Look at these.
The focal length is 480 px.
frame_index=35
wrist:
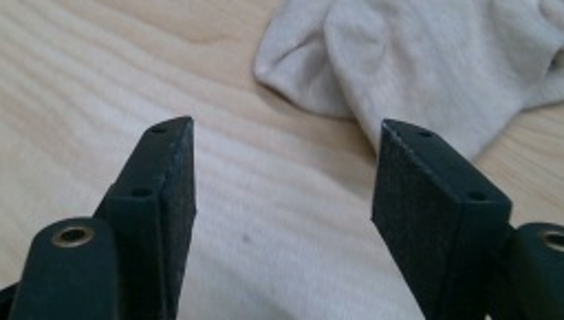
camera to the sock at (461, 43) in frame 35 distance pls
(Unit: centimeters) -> 20 centimetres
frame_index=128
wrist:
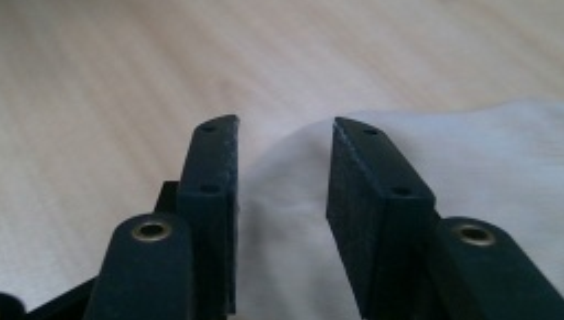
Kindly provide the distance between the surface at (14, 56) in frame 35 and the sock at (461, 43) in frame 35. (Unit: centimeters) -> 17 centimetres
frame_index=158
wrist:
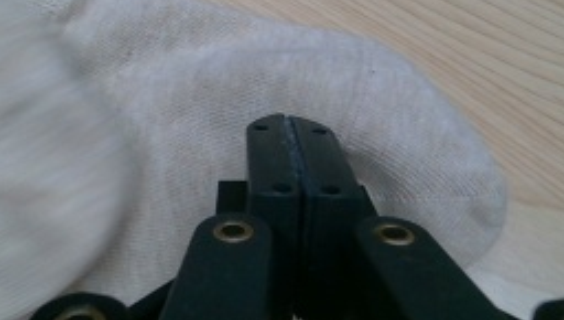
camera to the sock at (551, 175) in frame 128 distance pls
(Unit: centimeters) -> 17 centimetres
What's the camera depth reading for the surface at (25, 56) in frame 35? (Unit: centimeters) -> 17 centimetres
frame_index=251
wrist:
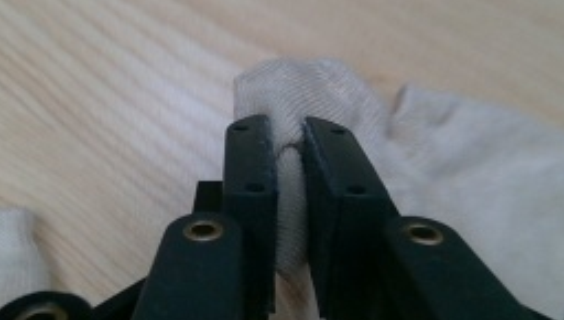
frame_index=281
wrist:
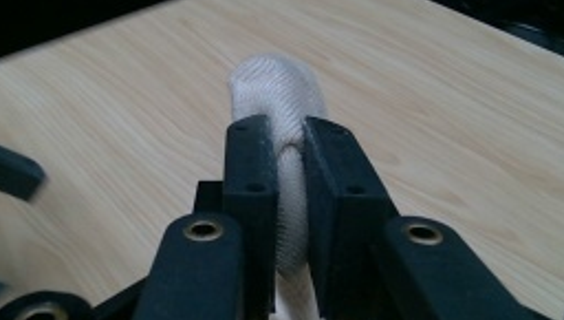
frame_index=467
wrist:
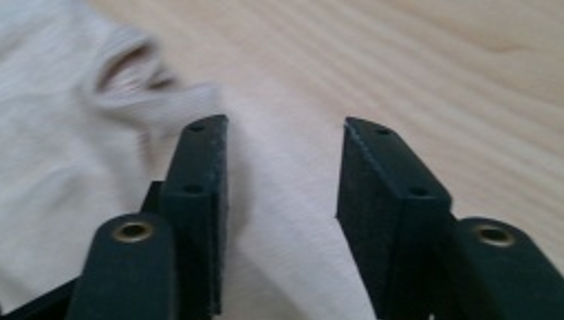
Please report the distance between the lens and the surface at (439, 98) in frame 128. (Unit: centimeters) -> 18 centimetres
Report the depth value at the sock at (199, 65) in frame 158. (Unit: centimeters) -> 11 centimetres
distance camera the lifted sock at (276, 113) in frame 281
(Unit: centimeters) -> 11 centimetres
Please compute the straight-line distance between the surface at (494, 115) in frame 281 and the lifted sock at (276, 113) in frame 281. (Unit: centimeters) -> 31 centimetres
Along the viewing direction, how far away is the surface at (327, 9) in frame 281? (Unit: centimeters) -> 48 centimetres
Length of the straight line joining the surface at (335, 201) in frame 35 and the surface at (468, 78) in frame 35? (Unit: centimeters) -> 8 centimetres
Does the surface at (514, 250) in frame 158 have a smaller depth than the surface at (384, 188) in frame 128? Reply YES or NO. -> NO
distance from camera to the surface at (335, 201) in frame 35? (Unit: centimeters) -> 16 centimetres
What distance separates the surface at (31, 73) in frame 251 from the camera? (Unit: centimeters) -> 15 centimetres
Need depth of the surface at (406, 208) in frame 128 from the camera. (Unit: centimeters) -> 8 centimetres
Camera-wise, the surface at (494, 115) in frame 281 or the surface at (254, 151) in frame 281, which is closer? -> The surface at (254, 151) in frame 281
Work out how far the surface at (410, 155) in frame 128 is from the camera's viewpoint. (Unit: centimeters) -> 17 centimetres
